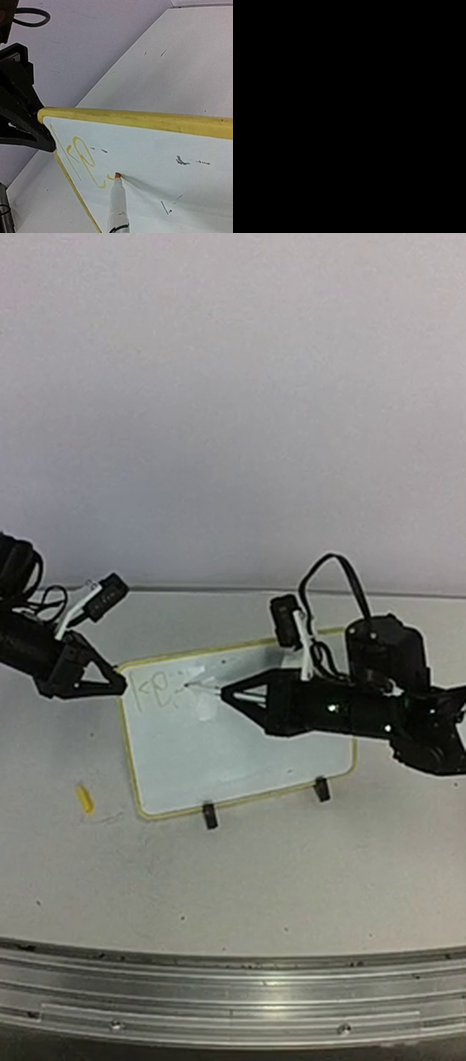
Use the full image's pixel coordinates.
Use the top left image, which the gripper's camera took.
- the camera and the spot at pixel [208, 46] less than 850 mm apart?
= yep
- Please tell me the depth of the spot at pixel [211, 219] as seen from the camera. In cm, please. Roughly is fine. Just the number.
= 10
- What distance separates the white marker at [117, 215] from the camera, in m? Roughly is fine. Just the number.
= 0.11
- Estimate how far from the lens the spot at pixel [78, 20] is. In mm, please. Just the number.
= 613
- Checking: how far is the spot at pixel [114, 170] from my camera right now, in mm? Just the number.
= 142
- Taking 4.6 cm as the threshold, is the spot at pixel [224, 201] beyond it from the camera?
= yep
